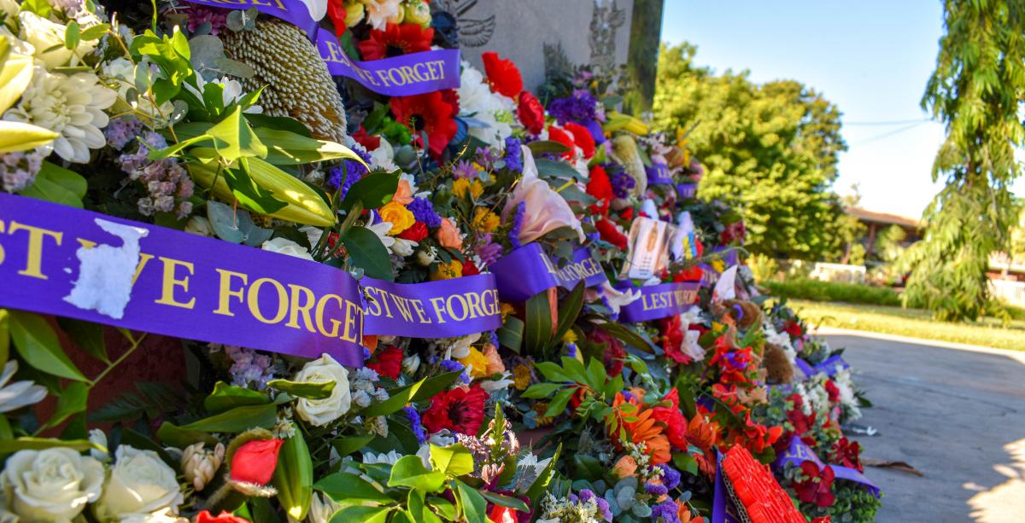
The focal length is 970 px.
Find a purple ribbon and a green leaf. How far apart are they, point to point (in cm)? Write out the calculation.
Purple ribbon: at (432, 307), depth ≈ 141.5 cm
Green leaf: at (237, 420), depth ≈ 103.5 cm
Offset in the image plane ≈ 20.4 cm
Depth offset = 141.5 − 103.5 = 38.0 cm
Straight-line distance = √(offset in the image plane² + depth offset²) = √(20.4² + 38.0²) = 43.1 cm
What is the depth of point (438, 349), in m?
1.452
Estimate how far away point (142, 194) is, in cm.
111.2
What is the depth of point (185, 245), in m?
1.041
